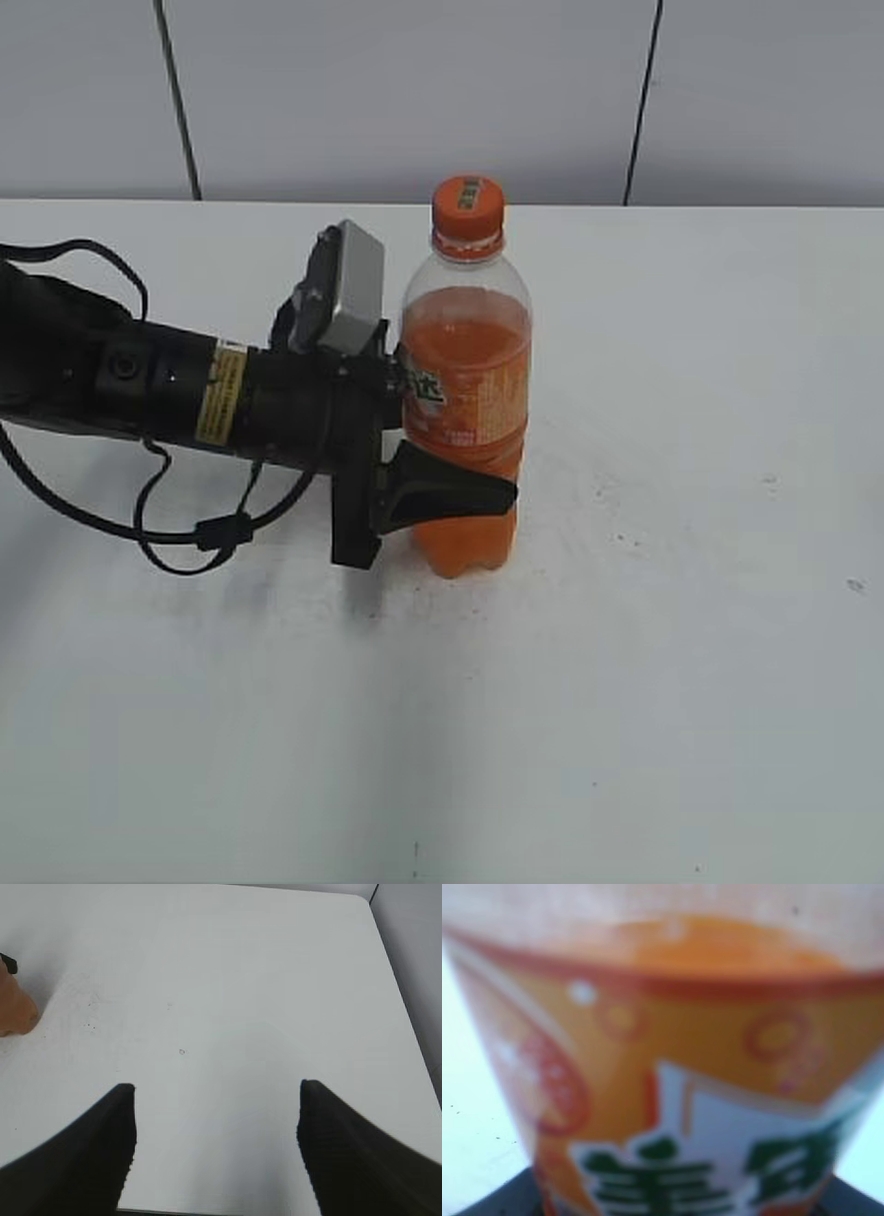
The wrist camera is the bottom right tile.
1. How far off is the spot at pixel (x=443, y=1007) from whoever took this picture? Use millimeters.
The spot at pixel (x=443, y=1007) sits about 283 mm away.
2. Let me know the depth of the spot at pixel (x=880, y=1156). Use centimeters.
17.7 cm or so.
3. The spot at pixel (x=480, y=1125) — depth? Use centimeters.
Estimated at 20.2 cm.
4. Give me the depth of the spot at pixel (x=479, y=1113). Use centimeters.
It's 20.9 cm away.
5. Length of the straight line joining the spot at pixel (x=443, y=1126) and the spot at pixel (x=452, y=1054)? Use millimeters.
About 64 mm.
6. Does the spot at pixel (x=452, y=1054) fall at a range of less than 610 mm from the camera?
yes
